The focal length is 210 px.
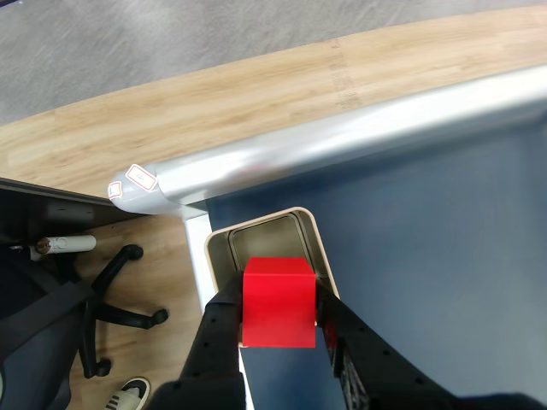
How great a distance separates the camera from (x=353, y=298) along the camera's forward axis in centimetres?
19.4

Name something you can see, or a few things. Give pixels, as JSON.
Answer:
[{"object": "office chair", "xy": [60, 334]}, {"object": "silver rail", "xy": [341, 142]}, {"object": "cube", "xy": [277, 301]}]
